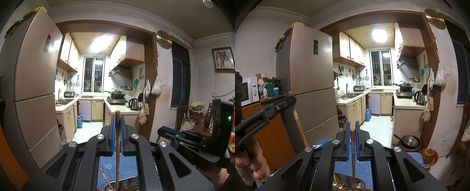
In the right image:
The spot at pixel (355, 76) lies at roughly 123.4 inches from the camera.
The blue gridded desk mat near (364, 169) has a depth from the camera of 15.1 inches.
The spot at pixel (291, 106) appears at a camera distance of 5.0 inches.
